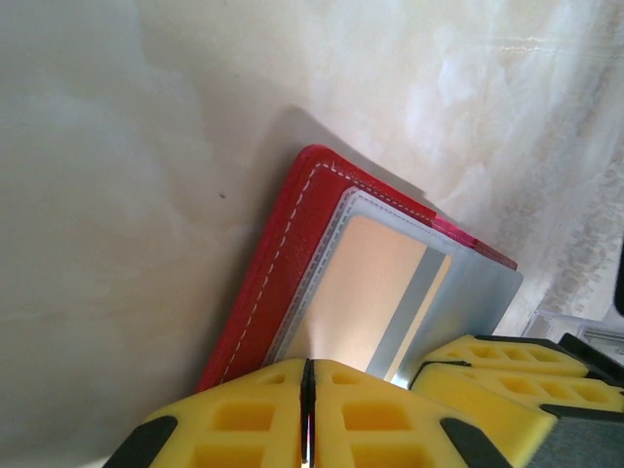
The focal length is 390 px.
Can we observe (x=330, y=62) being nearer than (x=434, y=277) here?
Yes

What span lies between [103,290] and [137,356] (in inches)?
0.67

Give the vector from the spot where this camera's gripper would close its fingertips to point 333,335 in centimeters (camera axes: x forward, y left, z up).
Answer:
(0.7, -0.7, 0.8)

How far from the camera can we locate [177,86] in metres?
0.058

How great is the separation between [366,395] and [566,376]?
0.107 metres

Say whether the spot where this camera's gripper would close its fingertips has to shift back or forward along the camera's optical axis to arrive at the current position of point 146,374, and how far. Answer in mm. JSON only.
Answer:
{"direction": "back", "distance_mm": 18}

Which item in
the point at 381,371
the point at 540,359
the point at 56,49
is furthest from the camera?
the point at 540,359

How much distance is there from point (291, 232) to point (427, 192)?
0.057 m

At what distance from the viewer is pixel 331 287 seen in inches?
3.61

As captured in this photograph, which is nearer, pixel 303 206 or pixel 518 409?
pixel 303 206

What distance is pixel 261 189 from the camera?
0.076 m

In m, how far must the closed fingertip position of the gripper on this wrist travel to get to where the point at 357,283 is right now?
0.026

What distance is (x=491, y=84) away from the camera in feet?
0.377

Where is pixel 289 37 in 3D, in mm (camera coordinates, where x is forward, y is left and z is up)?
(66, 3, 35)

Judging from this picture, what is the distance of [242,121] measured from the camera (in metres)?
0.067

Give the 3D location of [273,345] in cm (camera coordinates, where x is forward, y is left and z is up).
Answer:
(8.7, 0.7, -2.4)

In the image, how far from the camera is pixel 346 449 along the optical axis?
0.182ft

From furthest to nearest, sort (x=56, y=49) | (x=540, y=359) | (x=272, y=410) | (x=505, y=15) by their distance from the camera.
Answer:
(x=540, y=359)
(x=505, y=15)
(x=272, y=410)
(x=56, y=49)

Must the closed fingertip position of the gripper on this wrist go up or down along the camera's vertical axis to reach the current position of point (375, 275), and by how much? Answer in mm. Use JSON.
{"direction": "up", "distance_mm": 24}

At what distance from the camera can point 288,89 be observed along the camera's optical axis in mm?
70

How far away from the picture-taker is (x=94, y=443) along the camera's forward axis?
7.4 centimetres

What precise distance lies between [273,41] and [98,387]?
69mm

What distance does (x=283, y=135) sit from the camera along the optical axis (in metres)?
0.074

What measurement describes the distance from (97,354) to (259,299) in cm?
3.1

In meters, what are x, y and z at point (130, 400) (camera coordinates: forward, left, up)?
(0.076, 0.035, -0.032)

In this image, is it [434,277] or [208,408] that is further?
[434,277]

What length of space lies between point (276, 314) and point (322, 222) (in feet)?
0.073
